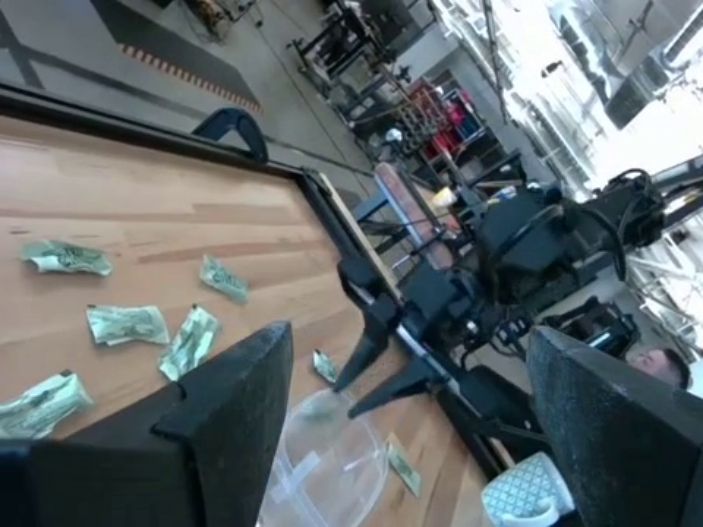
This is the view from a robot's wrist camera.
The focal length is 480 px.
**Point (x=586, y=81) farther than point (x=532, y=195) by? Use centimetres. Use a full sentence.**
The depth of point (x=586, y=81) minus the depth of point (x=532, y=195) comes out to 380.8 centimeters.

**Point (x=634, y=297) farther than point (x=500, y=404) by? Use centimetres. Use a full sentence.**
The depth of point (x=634, y=297) minus the depth of point (x=500, y=404) comes out to 379.5 centimeters.

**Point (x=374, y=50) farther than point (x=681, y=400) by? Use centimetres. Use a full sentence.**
The depth of point (x=374, y=50) minus the depth of point (x=681, y=400) comes out to 448.8 centimeters.

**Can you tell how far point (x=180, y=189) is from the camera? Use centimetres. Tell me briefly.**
From the lens, point (x=180, y=189) is about 52.2 centimeters away.

